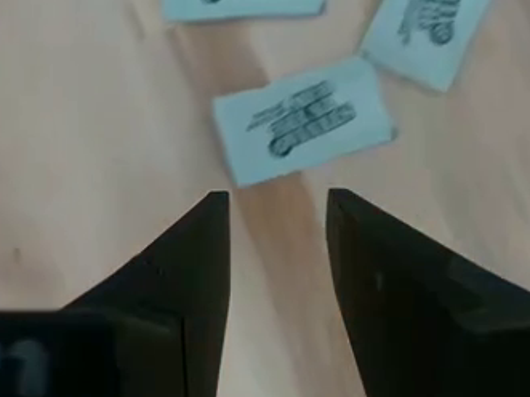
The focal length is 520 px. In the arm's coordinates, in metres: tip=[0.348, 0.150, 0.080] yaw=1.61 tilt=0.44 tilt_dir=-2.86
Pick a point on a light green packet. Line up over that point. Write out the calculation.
Light green packet: at (293, 124)
Spot straight below the gripper: (291, 192)
Offset right in the image ≈ 0.002 m
Offset up in the image ≈ 0.025 m
Image right, in the arm's axes = (cos(yaw), sin(yaw)) = (cos(1.61), sin(1.61)) = (-0.039, 0.999)
Image up, in the arm's axes = (-sin(yaw), cos(yaw)) = (-0.999, -0.039)
Move = offset right × image right + offset up × image up = 0.002 × (-0.039, 0.999) + 0.025 × (-0.999, -0.039) = (-0.025, 0.001) m
Target = tip + move = (0.348, 0.150) + (-0.025, 0.001) = (0.323, 0.151) m
Length of the move = √((-0.025)² + 0.001²) = 0.025 m
Lined up to begin with (within 0.02 m)? 0.025 ≥ 0.02, so no
